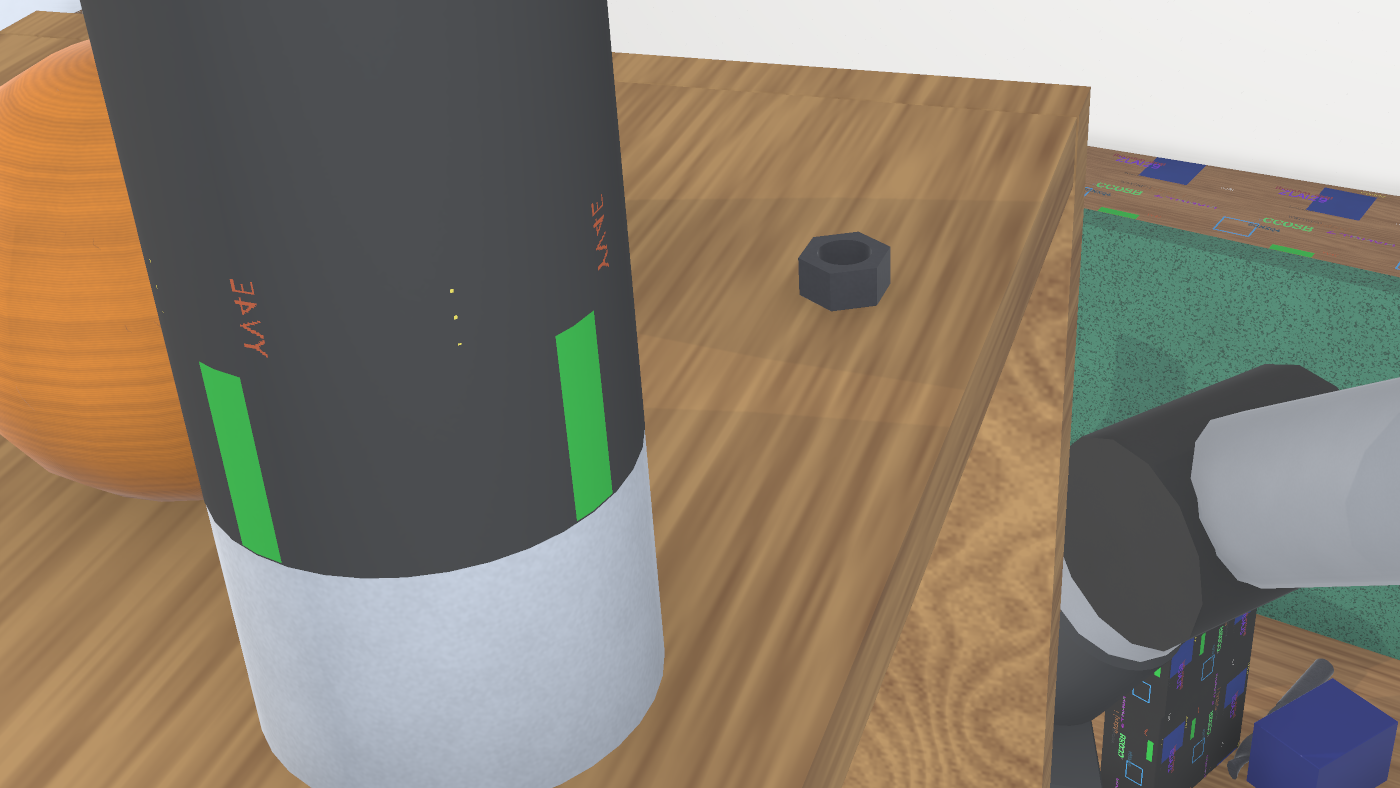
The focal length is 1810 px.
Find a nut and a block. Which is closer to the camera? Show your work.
Nut: pixel (844, 271), depth ≈ 34.9 cm
Block: pixel (1322, 742), depth ≈ 100.8 cm
Compare the depths: 34.9 < 100.8
Closer to the camera: nut
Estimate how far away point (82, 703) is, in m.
0.267
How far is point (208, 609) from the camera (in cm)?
28.4
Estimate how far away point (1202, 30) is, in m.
3.506
